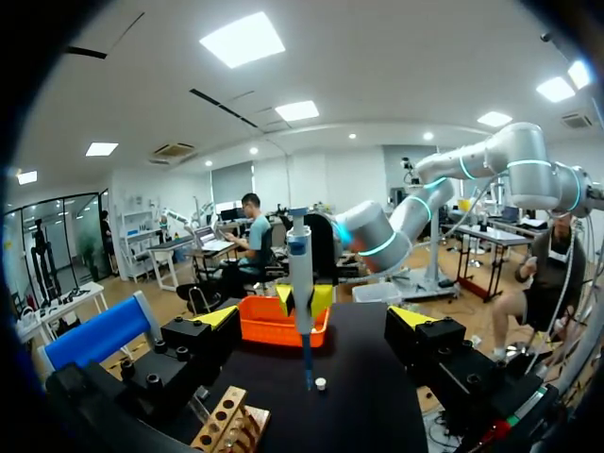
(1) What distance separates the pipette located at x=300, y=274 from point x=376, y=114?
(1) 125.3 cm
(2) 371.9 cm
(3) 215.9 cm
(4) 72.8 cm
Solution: (2) 371.9 cm
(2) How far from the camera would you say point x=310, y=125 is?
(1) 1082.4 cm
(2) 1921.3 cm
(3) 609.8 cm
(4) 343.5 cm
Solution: (4) 343.5 cm
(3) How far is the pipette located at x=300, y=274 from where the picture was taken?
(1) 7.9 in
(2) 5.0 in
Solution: (1) 7.9 in
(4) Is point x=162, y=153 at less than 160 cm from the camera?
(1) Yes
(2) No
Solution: (2) No
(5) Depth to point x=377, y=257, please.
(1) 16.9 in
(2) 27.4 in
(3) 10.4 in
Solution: (1) 16.9 in
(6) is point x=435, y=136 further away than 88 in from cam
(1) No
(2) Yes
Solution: (2) Yes
